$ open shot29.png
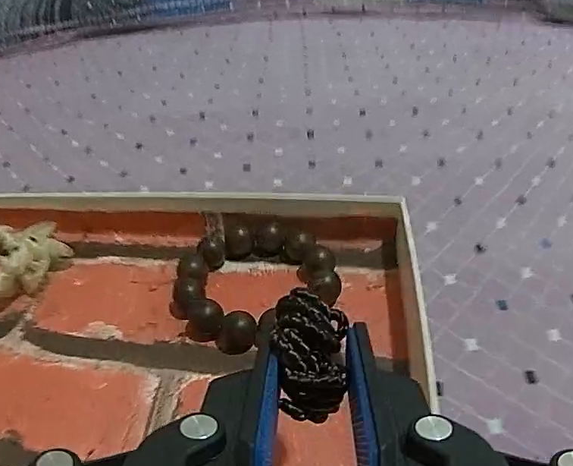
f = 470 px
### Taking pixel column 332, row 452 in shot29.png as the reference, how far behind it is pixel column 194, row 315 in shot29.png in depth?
0.050 meters

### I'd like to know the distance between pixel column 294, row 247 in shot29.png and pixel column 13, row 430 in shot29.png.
0.195 meters

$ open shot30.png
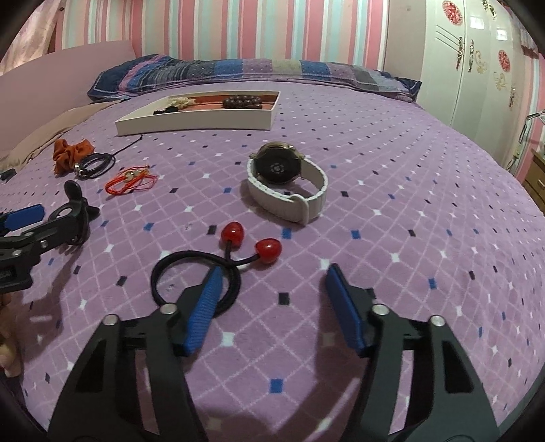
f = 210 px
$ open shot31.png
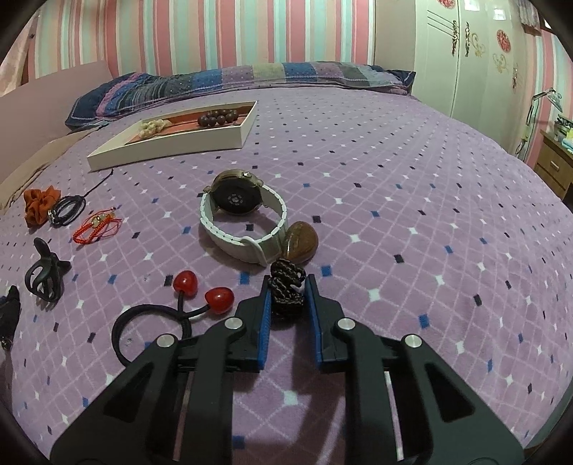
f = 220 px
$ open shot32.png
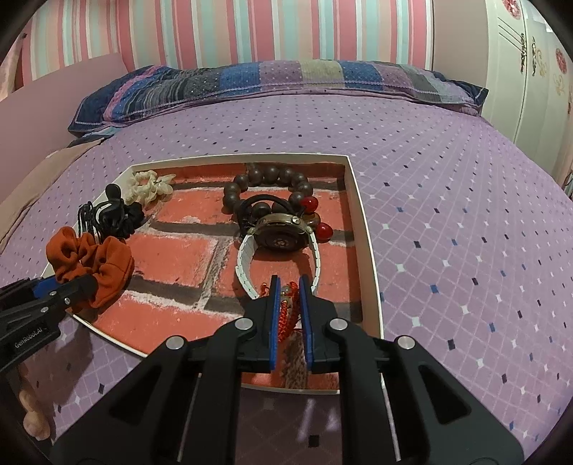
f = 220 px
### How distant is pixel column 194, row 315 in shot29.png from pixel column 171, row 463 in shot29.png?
0.183 meters

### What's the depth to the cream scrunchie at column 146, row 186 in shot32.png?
0.241 meters

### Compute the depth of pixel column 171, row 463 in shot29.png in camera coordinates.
0.064 meters

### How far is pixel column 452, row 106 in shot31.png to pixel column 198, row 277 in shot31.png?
1.820 meters

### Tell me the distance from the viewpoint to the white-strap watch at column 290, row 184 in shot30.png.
0.199 meters

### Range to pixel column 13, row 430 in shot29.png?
0.200 meters

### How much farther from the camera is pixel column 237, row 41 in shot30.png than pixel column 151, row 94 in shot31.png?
0.387 meters

